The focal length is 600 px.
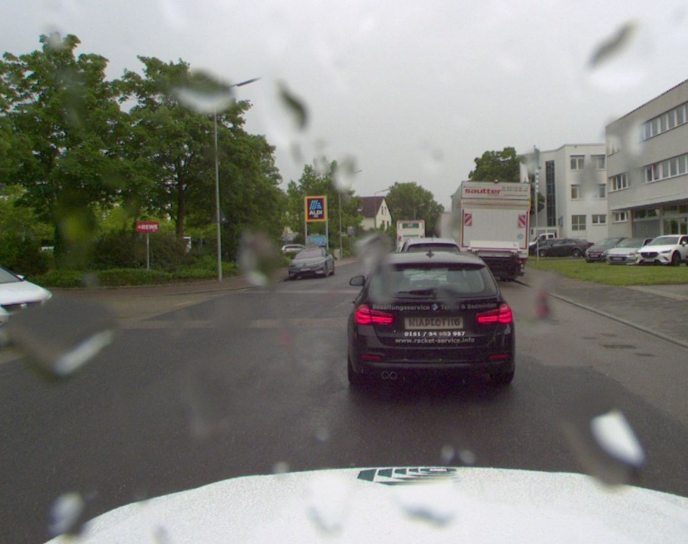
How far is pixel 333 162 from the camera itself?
70.7m

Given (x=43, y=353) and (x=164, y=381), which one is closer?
(x=164, y=381)

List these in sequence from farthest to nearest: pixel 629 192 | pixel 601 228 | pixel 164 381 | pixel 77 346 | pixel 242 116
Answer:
1. pixel 601 228
2. pixel 629 192
3. pixel 242 116
4. pixel 77 346
5. pixel 164 381

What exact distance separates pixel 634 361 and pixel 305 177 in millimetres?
64658

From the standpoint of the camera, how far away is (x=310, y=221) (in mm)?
60020

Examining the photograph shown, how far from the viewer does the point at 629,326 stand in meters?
10.9

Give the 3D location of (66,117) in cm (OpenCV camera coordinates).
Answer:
(-1099, -616, 2509)

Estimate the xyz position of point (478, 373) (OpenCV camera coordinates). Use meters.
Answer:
(1.31, 0.95, 5.73)

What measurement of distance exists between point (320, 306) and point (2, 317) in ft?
21.7

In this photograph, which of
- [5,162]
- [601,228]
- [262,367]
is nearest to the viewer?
[262,367]

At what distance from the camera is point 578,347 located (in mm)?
8587

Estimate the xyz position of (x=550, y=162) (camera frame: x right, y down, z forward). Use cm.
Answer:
(2733, -1423, 7612)

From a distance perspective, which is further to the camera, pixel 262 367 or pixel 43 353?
pixel 43 353

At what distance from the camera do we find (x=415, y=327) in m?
5.88

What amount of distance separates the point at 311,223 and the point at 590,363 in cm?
6216

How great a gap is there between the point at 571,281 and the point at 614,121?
40.7m

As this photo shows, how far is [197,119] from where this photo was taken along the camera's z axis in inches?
1065

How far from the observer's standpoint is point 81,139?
947 inches

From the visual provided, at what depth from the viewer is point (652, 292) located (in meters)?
15.6

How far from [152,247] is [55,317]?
1477 cm

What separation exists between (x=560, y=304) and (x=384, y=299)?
10243 millimetres

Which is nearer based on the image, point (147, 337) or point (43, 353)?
point (43, 353)

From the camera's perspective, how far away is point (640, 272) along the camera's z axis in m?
21.0
